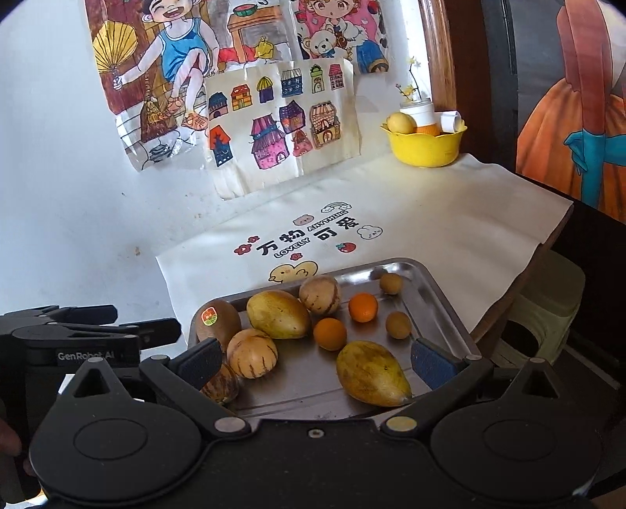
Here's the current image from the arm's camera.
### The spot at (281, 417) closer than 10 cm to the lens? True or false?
false

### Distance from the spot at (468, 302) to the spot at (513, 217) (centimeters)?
24.1 cm

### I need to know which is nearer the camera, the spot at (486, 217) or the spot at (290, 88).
the spot at (486, 217)

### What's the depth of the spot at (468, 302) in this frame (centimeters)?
32.2 cm

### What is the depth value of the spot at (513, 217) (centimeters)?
43.4 cm

